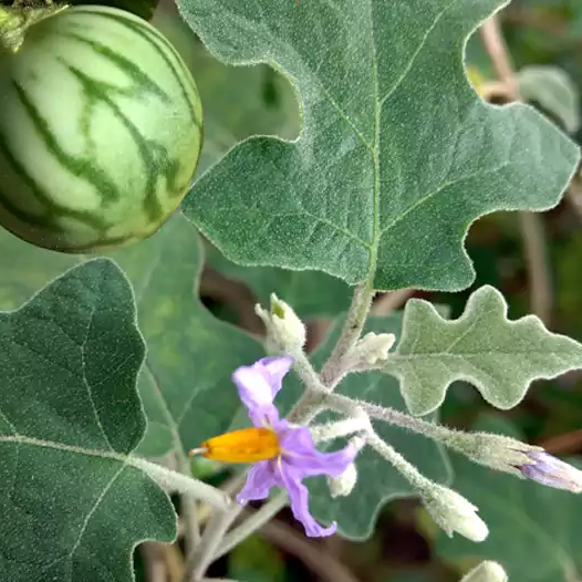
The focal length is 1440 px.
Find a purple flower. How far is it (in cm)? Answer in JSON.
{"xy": [276, 444], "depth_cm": 17.8}
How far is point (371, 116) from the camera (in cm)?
19.0
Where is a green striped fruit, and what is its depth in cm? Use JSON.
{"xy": [80, 131], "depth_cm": 17.3}
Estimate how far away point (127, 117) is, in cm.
17.5
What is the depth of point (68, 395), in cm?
18.7
